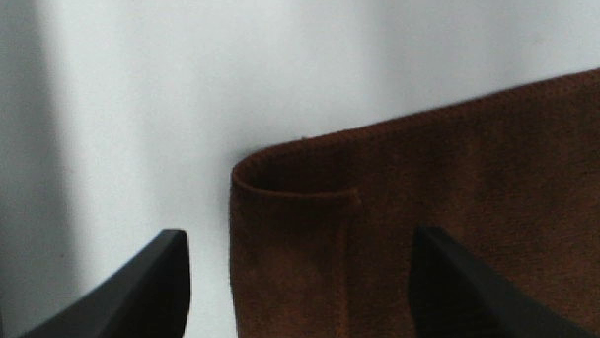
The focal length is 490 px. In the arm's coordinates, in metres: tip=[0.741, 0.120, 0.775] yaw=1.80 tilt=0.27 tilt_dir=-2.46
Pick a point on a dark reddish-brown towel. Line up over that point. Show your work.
Dark reddish-brown towel: at (509, 169)
Where the gripper would land: (310, 214)
Gap right in the image ≈ 0.063 m
Gap up in the image ≈ 0.018 m
Image right, in the arm's axes = (cos(yaw), sin(yaw)) = (cos(1.80), sin(1.80)) = (-0.227, 0.974)
Image up, in the arm's axes = (-sin(yaw), cos(yaw)) = (-0.974, -0.227)
Move = gap right · image right + gap up · image up = 0.063 · (-0.227, 0.974) + 0.018 · (-0.974, -0.227) = (-0.032, 0.057) m
Goal = tip + move = (0.741, 0.120) + (-0.032, 0.057) = (0.709, 0.177) m
Length of the move = √((-0.032)² + 0.057²) = 0.065 m
Already lined up (within 0.02 m)? 0.065 ≥ 0.02, so no
